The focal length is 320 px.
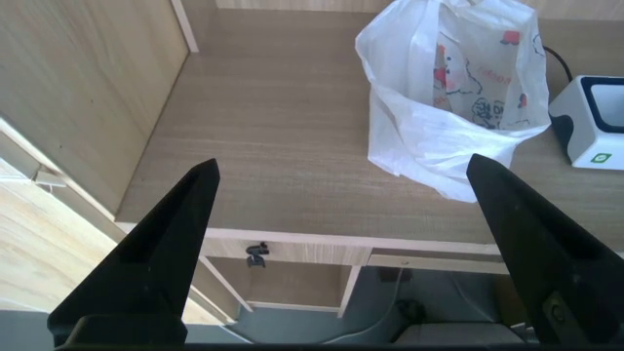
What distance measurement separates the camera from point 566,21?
589mm

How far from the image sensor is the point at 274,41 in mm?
559

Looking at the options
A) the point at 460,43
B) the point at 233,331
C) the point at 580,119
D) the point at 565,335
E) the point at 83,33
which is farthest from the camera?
the point at 233,331

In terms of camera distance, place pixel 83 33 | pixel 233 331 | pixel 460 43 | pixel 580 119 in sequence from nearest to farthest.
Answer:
pixel 83 33 < pixel 580 119 < pixel 460 43 < pixel 233 331

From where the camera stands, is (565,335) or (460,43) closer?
(565,335)

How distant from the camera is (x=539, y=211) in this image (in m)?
0.090

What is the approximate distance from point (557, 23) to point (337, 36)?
0.405 m

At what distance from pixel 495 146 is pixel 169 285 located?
33.4 centimetres

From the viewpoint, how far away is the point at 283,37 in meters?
0.564

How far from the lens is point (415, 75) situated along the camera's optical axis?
0.466m

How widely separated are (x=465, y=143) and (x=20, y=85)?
390 mm

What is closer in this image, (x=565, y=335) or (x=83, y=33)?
(x=565, y=335)

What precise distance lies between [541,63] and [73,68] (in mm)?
524

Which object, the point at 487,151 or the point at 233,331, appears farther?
the point at 233,331

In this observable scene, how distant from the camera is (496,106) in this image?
1.490 feet

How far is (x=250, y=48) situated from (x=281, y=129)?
194mm

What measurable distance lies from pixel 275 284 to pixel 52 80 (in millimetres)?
729

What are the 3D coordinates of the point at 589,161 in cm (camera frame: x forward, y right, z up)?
(39.5, 34.5, 2.9)

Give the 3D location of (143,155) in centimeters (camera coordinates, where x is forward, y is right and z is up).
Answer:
(42.6, -21.3, 3.7)

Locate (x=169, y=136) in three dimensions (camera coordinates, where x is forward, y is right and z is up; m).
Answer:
(0.443, -0.187, 0.064)

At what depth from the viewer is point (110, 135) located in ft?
1.194

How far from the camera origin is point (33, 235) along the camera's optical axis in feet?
1.278

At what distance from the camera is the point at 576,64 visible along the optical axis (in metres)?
0.523
